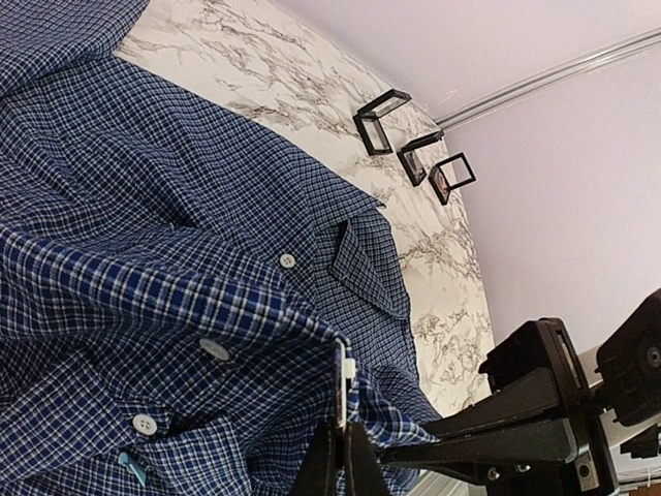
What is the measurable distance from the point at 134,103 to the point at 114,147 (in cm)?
4.3

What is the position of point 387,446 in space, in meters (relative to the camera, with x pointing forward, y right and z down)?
(0.115, 0.019, 0.071)

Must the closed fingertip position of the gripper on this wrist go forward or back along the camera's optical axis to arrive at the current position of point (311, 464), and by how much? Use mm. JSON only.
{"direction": "back", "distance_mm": 24}

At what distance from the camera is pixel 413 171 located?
61.5 cm

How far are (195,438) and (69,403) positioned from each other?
0.074m

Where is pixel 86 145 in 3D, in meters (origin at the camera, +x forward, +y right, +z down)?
(0.191, -0.175, -0.076)

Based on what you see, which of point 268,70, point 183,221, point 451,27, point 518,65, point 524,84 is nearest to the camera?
point 183,221

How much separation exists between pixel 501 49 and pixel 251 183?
0.682 meters

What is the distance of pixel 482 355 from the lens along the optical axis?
26.64 inches

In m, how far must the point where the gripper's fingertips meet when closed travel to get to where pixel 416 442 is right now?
0.041

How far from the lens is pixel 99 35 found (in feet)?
0.636

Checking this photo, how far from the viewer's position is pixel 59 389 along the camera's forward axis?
0.134m

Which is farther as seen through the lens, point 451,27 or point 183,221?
point 451,27

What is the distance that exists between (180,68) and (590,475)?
0.425 metres

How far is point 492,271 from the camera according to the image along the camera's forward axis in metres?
0.817

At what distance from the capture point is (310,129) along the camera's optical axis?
41.9 centimetres

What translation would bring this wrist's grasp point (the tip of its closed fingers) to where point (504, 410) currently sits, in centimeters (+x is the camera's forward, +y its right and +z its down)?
(2.9, 6.7, 1.1)

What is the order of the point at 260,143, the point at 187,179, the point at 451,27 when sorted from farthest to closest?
the point at 451,27, the point at 260,143, the point at 187,179

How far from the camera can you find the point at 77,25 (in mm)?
187

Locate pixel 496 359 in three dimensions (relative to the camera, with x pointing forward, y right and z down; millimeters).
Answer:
(177, 89, 59)

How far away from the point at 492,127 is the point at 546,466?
90.1 cm

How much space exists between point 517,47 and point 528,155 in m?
0.273

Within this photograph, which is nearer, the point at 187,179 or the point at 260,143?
the point at 187,179

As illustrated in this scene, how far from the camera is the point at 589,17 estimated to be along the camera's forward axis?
505 millimetres

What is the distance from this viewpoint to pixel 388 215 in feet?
1.668

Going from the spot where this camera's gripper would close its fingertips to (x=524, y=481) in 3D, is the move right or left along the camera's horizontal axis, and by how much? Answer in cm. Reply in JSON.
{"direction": "right", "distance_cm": 9.0}
